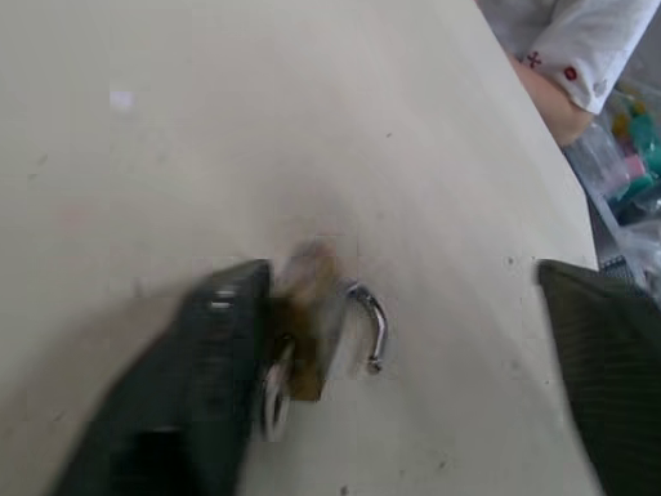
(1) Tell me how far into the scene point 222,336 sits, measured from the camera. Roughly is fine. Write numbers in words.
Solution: Three inches
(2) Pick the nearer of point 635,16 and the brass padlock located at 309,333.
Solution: The brass padlock located at 309,333
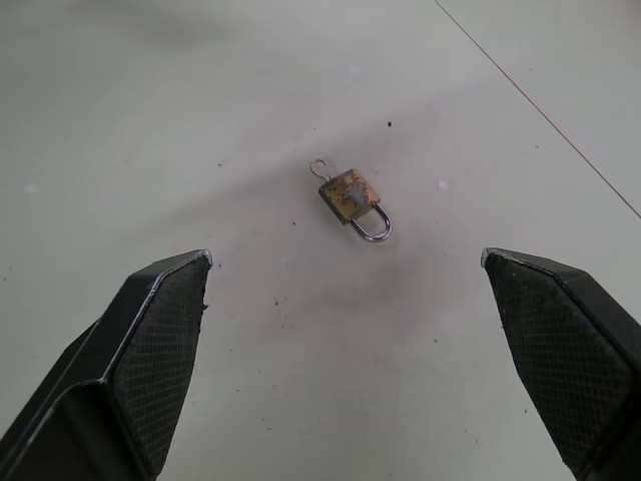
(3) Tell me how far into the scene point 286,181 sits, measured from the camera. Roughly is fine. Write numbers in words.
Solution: Eight inches
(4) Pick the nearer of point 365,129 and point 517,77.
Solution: Point 365,129
